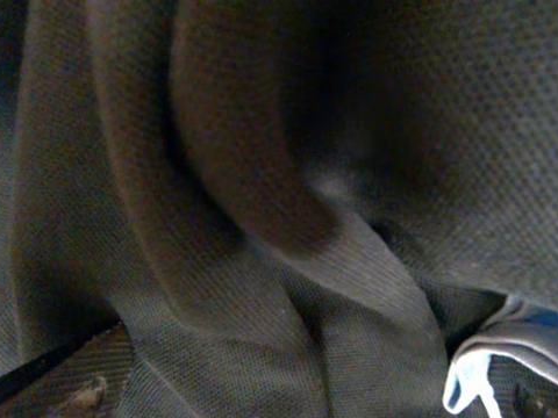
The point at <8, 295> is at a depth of 10.3 cm.
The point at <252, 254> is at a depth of 8.0 cm.
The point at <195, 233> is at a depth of 7.4 cm.
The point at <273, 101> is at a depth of 6.3 cm.
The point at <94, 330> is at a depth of 8.9 cm.
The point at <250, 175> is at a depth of 6.6 cm.
